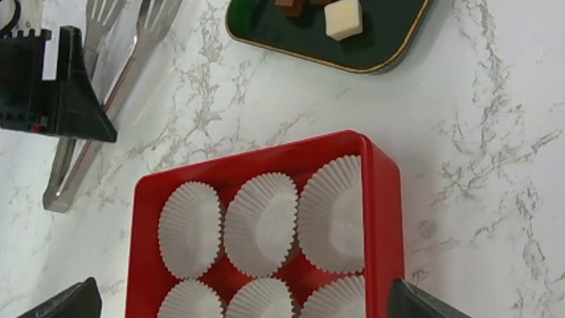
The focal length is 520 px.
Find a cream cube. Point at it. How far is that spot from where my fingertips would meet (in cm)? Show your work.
Where the fingertips would meet: at (240, 295), depth ≈ 14.9 cm
Cream cube: at (343, 15), depth ≈ 39.5 cm
Forward = object depth - fingertip depth = 39.5 - 14.9 = 24.6 cm
Right of the fingertips ≈ 7.6 cm
Down from the fingertips ≈ -17.9 cm
Total distance = sqrt(forward^2 + right^2 + down^2) = sqrt(24.6^2 + 7.6^2 + (-17.9)^2) = 31.4 cm
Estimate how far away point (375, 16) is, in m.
0.399
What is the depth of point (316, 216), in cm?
36.3
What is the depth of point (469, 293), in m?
0.323
